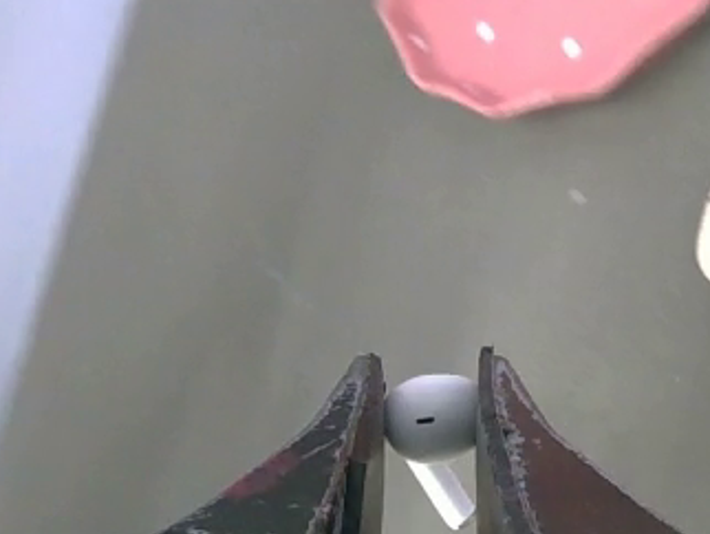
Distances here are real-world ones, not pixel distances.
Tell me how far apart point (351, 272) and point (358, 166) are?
0.057m

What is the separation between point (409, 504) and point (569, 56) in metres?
0.210

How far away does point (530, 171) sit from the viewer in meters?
0.380

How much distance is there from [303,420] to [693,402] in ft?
0.661

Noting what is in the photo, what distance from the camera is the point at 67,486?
0.564 m

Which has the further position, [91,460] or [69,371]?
[69,371]

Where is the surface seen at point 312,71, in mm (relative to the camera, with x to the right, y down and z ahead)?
(-23, -110, 494)

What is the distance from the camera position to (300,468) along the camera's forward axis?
0.315ft

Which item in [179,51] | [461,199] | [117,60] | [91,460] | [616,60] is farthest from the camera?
[117,60]

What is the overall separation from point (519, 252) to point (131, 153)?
322 millimetres

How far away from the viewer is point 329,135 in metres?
0.473

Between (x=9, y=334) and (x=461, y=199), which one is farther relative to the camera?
(x=9, y=334)

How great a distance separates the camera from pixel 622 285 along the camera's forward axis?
1.108 ft

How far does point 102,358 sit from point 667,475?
0.377m

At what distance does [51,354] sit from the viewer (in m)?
0.610

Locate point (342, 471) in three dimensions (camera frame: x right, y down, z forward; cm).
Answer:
(-0.1, 2.2, 9.5)

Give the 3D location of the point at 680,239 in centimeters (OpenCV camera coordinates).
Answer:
(12.7, -1.1, 32.5)

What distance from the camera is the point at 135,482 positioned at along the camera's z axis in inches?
20.46

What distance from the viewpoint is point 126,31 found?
639 millimetres

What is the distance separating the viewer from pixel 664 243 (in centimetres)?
33.0

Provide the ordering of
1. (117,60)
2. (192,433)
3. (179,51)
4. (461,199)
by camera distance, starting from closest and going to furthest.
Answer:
(461,199)
(192,433)
(179,51)
(117,60)

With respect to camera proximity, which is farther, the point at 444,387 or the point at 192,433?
the point at 192,433

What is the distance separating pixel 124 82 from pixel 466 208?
1.073 feet
